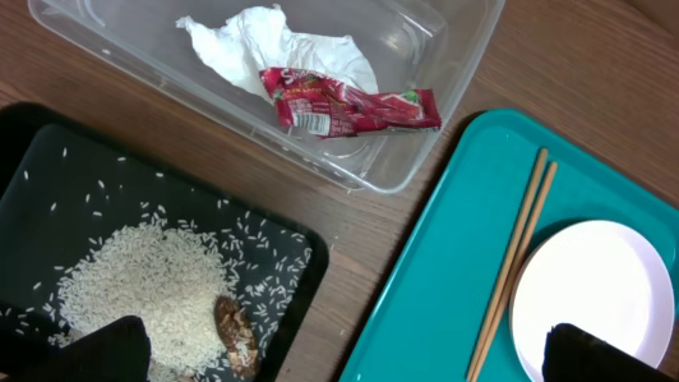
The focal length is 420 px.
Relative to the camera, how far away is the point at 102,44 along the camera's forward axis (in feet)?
1.130

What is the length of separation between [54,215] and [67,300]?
71mm

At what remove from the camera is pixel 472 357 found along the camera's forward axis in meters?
0.399

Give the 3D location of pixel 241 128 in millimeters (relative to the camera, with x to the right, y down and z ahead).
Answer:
(-85, -54, 364)

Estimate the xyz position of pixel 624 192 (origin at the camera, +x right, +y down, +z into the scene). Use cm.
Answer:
(30.0, 0.1, 42.5)

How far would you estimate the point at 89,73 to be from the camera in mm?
346

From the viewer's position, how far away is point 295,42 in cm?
33.3

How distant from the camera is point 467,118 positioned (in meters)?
0.403

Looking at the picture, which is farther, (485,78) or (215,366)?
(485,78)

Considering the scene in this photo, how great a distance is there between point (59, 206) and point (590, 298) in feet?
1.651

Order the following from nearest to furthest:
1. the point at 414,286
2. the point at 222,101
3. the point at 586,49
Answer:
the point at 222,101 < the point at 414,286 < the point at 586,49

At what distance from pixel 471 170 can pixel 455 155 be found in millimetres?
29

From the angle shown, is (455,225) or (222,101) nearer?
(222,101)

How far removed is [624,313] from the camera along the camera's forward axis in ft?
1.395

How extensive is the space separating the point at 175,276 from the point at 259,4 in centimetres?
24.7

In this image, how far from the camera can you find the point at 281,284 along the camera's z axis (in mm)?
371

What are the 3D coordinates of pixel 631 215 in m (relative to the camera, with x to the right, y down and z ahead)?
(0.312, 0.026, 0.432)

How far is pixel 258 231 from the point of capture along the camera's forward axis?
367mm

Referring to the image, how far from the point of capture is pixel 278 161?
14.66 inches

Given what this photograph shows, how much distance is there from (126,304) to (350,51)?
283 mm

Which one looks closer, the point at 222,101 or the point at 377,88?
the point at 222,101

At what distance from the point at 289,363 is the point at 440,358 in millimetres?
145

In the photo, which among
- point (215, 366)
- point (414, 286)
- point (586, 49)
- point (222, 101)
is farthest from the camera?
point (586, 49)
